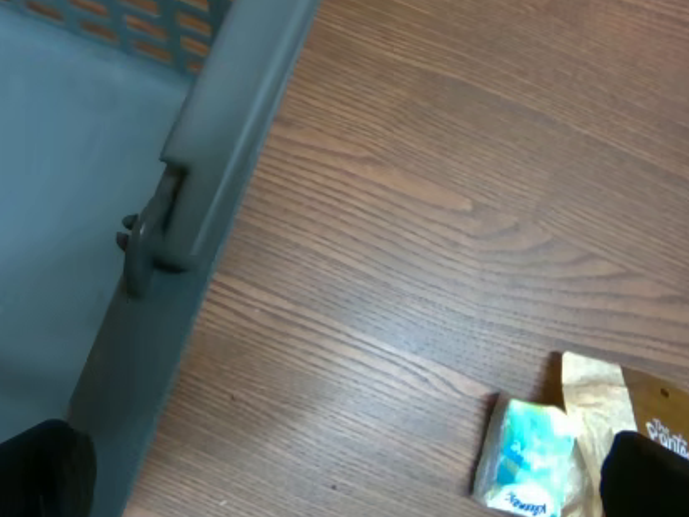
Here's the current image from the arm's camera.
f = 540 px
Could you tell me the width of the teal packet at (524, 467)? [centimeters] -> 5.5 centimeters
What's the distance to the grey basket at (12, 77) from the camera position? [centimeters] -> 34.8 centimeters
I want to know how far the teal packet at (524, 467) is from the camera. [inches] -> 13.8 inches
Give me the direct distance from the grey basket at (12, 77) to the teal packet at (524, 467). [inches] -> 16.5 inches
